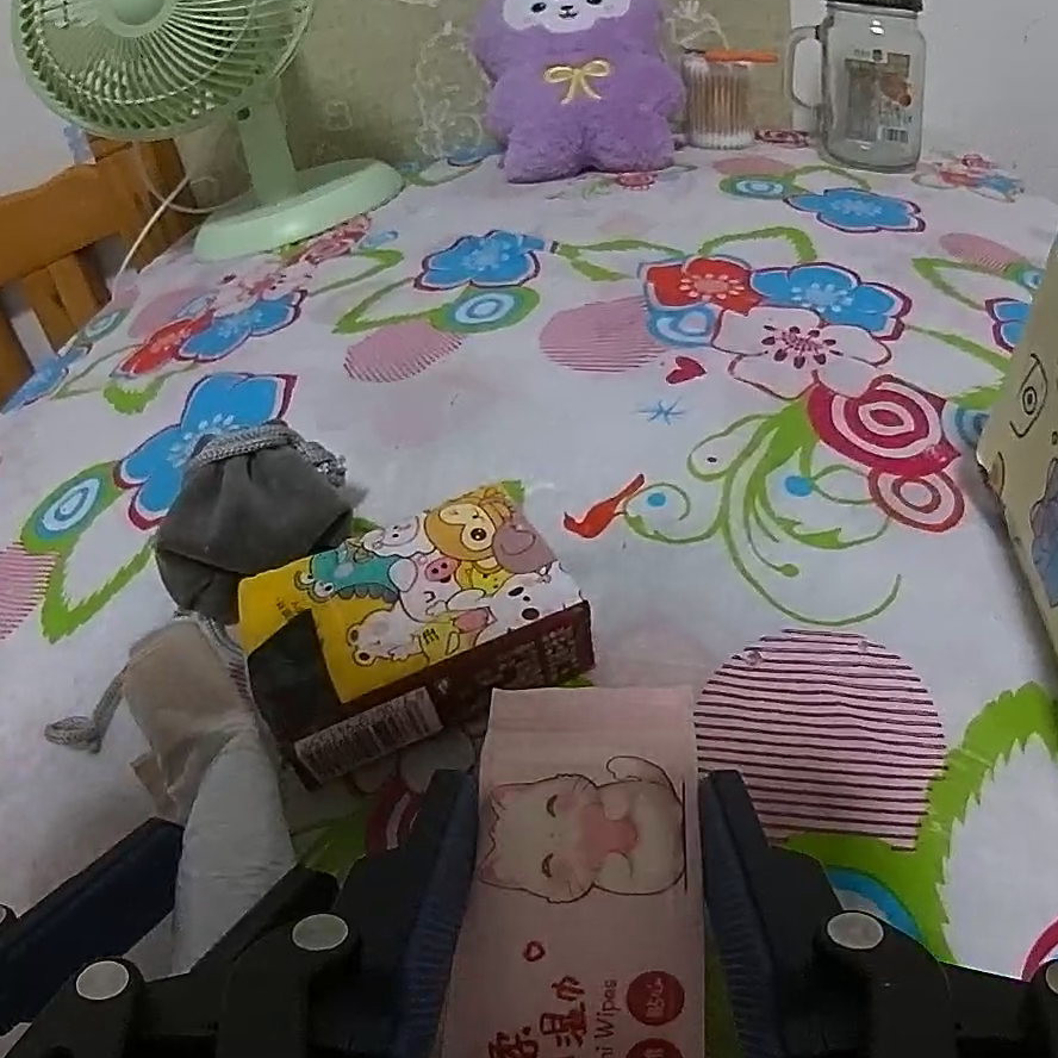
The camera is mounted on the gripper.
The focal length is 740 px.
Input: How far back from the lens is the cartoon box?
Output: About 5.9 inches.
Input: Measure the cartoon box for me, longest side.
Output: About 2.8 inches.
